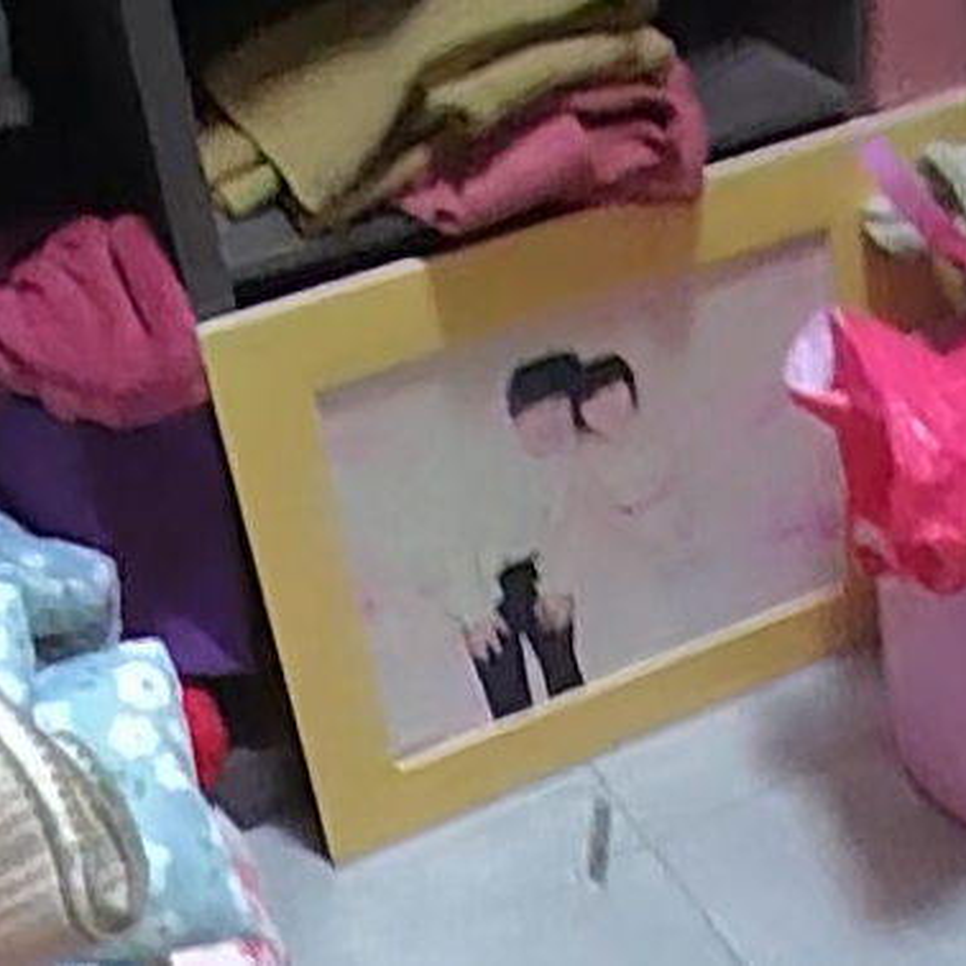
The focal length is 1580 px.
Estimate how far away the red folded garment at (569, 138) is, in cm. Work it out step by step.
Endpoints: (397, 210), (703, 114)
Physical size ≈ 25.6 cm
Apparent size = sqrt((703 - 397)^2 + (210 - 114)^2) = 321 px
Distance = focal length * physical size / apparent size = 1580 * 25.6 / 321 = 126.0 cm
